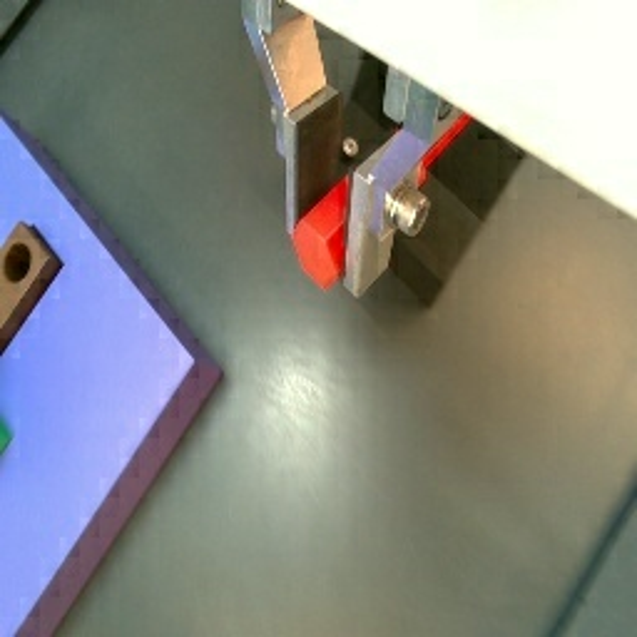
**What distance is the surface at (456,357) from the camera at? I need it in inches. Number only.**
10.3

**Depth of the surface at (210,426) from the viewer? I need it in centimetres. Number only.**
27.3

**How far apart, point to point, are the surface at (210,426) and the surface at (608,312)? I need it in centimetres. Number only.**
27.3

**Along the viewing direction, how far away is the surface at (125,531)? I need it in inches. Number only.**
10.6

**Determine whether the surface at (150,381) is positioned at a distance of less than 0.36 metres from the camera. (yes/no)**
yes

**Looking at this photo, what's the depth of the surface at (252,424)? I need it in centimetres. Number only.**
27.0

